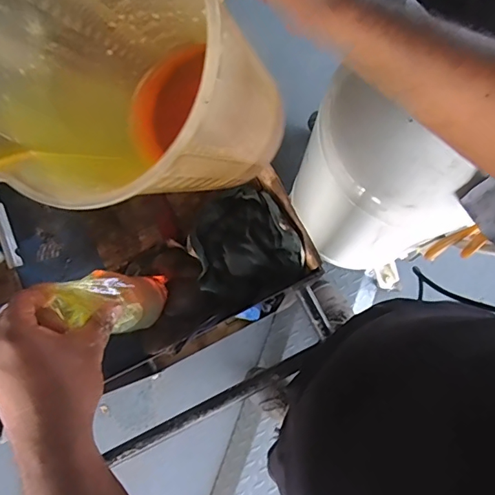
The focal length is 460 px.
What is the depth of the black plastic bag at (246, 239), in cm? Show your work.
Endpoints: (215, 198), (267, 296)
Physical size ≈ 14.8 cm
Apparent size = √((267 − 215)² + (296 − 198)²) = 111 px
Depth = focal length × physical size ÷ apparent size = 460 × 14.8 ÷ 111 = 61.3 cm
